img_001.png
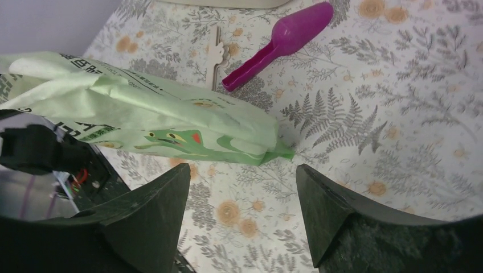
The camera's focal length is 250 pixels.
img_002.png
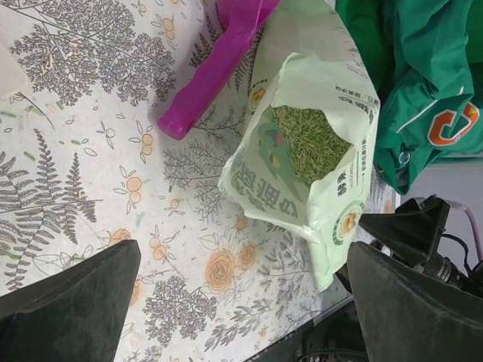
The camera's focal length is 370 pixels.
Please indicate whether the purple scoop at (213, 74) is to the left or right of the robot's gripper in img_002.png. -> left
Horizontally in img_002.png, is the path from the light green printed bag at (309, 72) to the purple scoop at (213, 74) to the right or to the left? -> left
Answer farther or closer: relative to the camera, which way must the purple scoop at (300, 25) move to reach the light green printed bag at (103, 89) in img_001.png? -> closer
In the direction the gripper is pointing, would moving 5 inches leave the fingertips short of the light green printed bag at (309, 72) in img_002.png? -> yes
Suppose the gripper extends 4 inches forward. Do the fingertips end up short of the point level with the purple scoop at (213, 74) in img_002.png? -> yes
